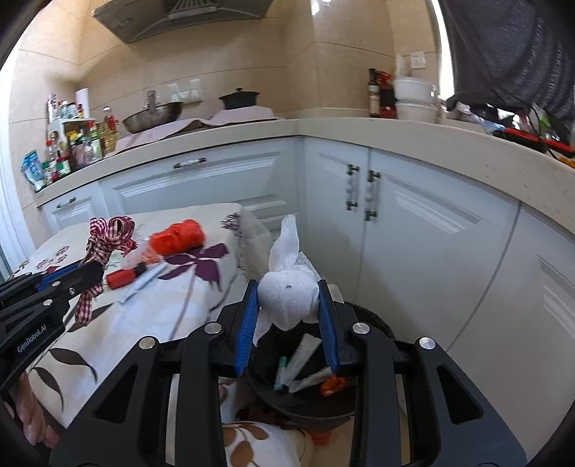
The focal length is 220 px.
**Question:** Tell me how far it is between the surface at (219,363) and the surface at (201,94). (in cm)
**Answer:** That's roughly 133.9 centimetres.

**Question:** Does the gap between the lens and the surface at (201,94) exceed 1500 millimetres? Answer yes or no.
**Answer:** no

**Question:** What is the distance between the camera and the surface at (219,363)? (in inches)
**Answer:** 2.4 inches or so.

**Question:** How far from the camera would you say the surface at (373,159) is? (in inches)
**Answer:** 17.2 inches, roughly.

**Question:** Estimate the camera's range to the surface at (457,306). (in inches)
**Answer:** About 11.0 inches.

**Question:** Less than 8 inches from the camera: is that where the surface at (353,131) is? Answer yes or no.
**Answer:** no

